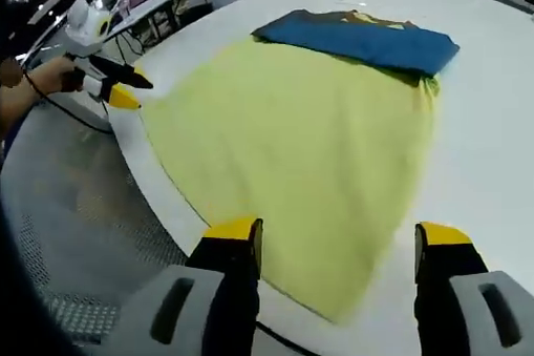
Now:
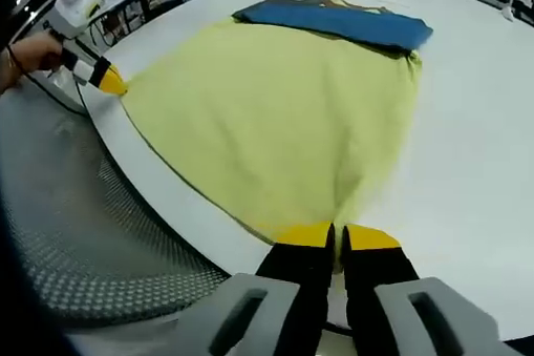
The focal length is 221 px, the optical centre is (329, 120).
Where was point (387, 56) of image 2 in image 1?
[406, 82]
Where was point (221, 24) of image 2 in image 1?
[241, 43]
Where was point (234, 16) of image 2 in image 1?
[254, 34]
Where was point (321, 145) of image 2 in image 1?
[327, 188]
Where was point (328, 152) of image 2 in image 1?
[333, 196]
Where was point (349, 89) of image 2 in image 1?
[363, 124]
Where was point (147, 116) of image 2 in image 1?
[166, 141]
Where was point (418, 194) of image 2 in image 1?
hidden
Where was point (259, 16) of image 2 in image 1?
[279, 34]
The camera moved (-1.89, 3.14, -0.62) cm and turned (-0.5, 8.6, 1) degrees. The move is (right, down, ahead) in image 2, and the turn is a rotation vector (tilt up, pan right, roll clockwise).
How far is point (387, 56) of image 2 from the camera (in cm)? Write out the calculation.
In image 1: (406, 82)
Lens distortion: small
With the camera's turn undone = (406, 82) rotated by (0.5, -8.6, -1) degrees = (370, 81)
Disparity in y = 81 - 56 = 25 px
Pixels from centre = 81 - 120 = -39 px
Depth = (focal length × move down - pixels from centre × move ahead) / disparity = (221 × 3.14 - (-39) × (-0.62)) / 25 = (693.94 - 24.18) / 25 = 669.76 / 25 = 26.8 cm
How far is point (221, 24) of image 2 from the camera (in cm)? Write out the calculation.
In image 1: (241, 43)
Lens distortion: too large to triangulate
Estimated depth ≈ 35.7 cm
